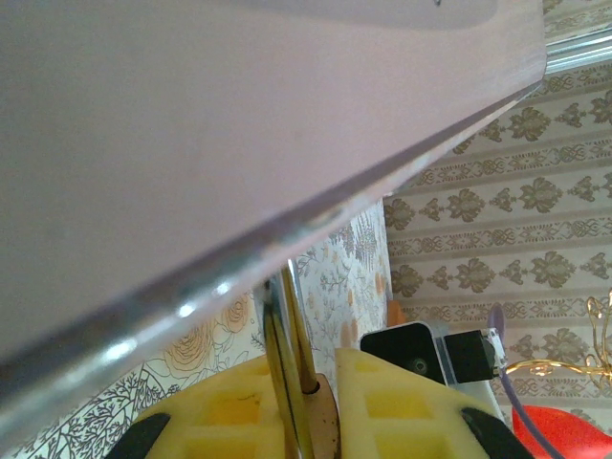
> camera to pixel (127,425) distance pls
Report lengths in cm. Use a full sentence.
Pixel (127,425) is at a depth of 14 cm.
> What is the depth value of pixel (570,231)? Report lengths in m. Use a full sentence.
The range from the camera to pixel (570,231) is 0.68 m.
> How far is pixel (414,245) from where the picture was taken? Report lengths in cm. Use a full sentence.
Pixel (414,245) appears at a camera distance of 78 cm.
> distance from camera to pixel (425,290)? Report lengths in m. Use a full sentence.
From the lens, pixel (425,290) is about 0.76 m away.
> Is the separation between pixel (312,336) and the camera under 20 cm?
Nope
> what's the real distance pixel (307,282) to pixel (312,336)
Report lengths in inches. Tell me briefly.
Straight-line distance, pixel (307,282) to pixel (312,336): 2 in.
